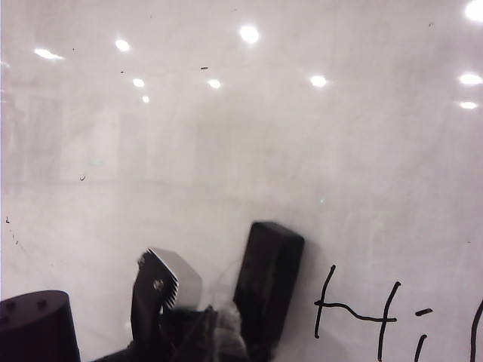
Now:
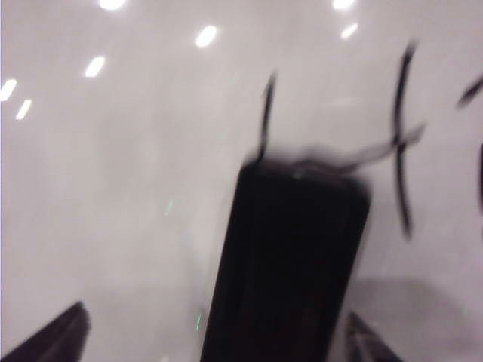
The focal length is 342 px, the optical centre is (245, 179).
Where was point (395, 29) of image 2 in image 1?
[401, 273]
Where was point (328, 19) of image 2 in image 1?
[373, 254]
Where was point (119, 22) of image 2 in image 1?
[279, 208]
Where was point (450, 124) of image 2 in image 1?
[414, 324]
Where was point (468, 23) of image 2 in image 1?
[433, 286]
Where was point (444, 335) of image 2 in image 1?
out of view
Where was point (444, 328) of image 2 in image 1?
out of view
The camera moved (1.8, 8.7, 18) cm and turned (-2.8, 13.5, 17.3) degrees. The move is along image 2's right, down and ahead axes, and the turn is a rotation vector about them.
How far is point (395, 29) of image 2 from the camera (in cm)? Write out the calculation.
Same point in image 1: (401, 273)
Lens distortion: small
With the camera's turn undone = (401, 273) rotated by (2.8, -13.5, -17.3) degrees = (328, 214)
Disparity in y = 214 - 29 = 185 px
Pixels from centre = 214 - 179 = 35 px
Depth = (focal length * move down - pixels from centre * move ahead) / disparity = (342 * 8.7 - 35 * 18) / 185 = (2975.4 - 630) / 185 = 2345.4 / 185 = 12.7 cm
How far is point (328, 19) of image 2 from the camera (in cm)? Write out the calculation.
Same point in image 1: (373, 254)
Lens distortion: small
With the camera's turn undone = (373, 254) rotated by (2.8, -13.5, -17.3) degrees = (300, 206)
Disparity in y = 206 - 19 = 187 px
Pixels from centre = 206 - 179 = 27 px
Depth = (focal length * move down - pixels from centre * move ahead) / disparity = (342 * 8.7 - 27 * 18) / 187 = (2975.4 - 486) / 187 = 2489.4 / 187 = 13.3 cm
